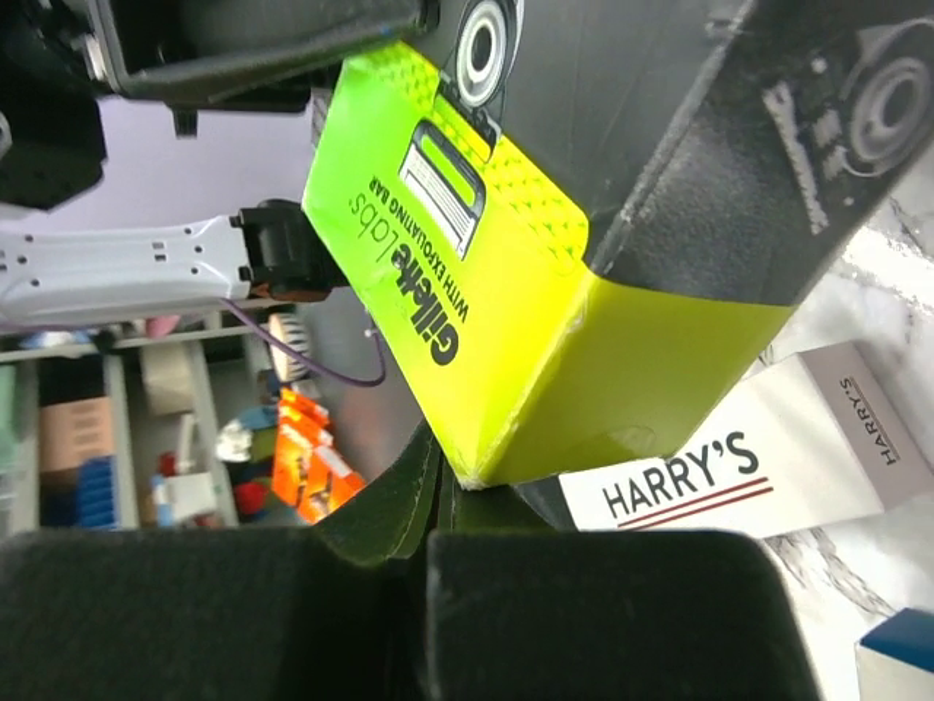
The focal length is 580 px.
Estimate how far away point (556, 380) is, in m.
0.086
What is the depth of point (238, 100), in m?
0.162
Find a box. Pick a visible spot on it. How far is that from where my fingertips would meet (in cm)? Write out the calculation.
Where the fingertips would meet: at (447, 429), depth ≈ 14.9 cm
Box: at (578, 203), depth ≈ 7.8 cm
Forward = object depth - fingertip depth = 7.8 - 14.9 = -7.1 cm
Right of the fingertips ≈ 2.1 cm
Down from the fingertips ≈ -4.0 cm
Distance = sqrt(forward^2 + right^2 + down^2) = sqrt((-7.1)^2 + 2.1^2 + (-4.0)^2) = 8.4 cm
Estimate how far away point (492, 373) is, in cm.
9.2
